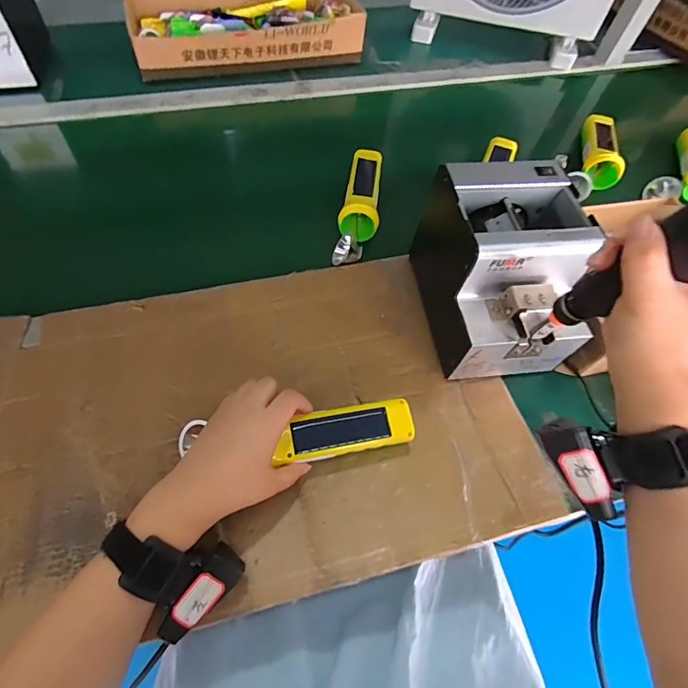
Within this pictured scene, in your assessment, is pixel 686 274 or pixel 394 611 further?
pixel 394 611

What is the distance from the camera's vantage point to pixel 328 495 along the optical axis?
38.6 cm

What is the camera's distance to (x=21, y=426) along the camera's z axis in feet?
1.239

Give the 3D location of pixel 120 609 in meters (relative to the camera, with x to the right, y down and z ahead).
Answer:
(-0.162, 0.191, 0.290)

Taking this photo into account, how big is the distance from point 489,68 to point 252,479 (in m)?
0.871

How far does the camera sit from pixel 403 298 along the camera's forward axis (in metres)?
0.506

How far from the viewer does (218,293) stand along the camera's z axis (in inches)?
19.35

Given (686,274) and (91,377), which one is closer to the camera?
(686,274)

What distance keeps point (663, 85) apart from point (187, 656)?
1.293m

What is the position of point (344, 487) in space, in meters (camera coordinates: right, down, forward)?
(-0.001, 0.135, 0.393)

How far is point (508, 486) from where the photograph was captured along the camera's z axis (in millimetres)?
412

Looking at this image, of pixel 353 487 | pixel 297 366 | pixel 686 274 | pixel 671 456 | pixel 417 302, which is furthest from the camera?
pixel 417 302

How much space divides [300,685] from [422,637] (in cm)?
12.8

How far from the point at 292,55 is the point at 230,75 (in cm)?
12.0

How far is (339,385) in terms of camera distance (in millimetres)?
443

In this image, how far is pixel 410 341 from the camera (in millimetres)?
483

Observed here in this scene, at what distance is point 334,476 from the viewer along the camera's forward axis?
1.301ft

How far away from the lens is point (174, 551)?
0.958 ft

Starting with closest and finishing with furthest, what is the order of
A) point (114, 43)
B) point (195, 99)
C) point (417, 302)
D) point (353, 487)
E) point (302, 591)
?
point (302, 591) → point (353, 487) → point (417, 302) → point (195, 99) → point (114, 43)

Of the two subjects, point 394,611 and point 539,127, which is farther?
point 539,127

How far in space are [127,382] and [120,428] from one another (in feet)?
0.155

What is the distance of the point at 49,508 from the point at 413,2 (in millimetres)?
1052

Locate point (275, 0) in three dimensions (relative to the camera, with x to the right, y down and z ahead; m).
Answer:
(-0.138, -0.684, 0.801)
